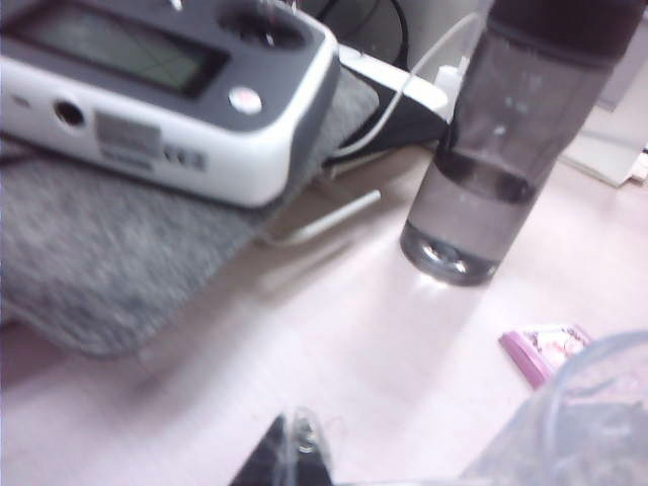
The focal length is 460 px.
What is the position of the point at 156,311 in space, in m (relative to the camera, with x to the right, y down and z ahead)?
(-0.059, 0.022, 0.154)

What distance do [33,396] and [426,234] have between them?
227 millimetres

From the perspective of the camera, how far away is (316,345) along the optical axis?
23.8 cm

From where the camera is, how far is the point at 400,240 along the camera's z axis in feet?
1.086

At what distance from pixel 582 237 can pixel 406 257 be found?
0.193 metres

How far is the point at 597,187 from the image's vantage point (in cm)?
51.4

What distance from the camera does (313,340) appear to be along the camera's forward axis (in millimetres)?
240

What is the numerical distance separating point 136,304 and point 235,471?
0.078m

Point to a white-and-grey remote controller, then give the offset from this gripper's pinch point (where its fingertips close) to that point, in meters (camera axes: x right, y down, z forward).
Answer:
[152, 82], offset (-0.064, -0.104, 0.092)

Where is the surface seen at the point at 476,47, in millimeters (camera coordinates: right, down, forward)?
(78, -107, 251)

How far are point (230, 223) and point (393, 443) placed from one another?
0.394ft

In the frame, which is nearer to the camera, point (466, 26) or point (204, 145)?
point (204, 145)

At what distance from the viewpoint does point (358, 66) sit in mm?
459

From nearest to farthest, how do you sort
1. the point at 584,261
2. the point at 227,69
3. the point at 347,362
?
the point at 227,69 < the point at 347,362 < the point at 584,261

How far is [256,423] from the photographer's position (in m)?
0.196

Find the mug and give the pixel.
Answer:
(588,416)

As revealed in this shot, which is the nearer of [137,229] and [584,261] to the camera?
[137,229]

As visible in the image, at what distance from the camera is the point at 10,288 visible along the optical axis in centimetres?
14.5

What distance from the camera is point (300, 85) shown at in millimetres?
213

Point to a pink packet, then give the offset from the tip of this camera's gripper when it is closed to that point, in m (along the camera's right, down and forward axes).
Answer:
(547, 349), offset (0.132, 0.022, 0.170)

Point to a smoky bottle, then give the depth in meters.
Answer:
[497,152], 0.257 meters
